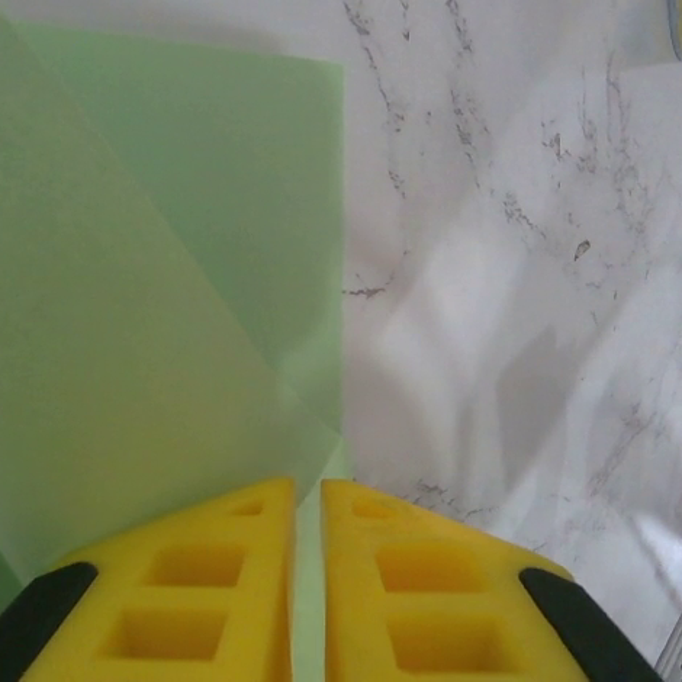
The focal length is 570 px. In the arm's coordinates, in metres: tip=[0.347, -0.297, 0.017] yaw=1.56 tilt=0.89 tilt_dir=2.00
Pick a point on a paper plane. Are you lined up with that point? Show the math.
Paper plane: at (58, 276)
Where the gripper would land, going straight down: (291, 501)
Error right in the image ≈ -0.037 m
Error up in the image ≈ 0.041 m
Image right, in the arm's axes = (cos(yaw), sin(yaw)) = (cos(1.56), sin(1.56)) = (0.011, 1.000)
Image up, in the arm's axes = (-sin(yaw), cos(yaw)) = (-1.000, 0.011)
Move = error right · image right + error up · image up = -0.037 · (0.011, 1.000) + 0.041 · (-1.000, 0.011) = (-0.041, -0.037) m
Goal = tip + move = (0.347, -0.297) + (-0.041, -0.037) = (0.306, -0.334) m
Distance to move = √((-0.041)² + (-0.037)²) = 0.055 m
Lined up (within 0.02 m)? 0.055 ≥ 0.02, so no
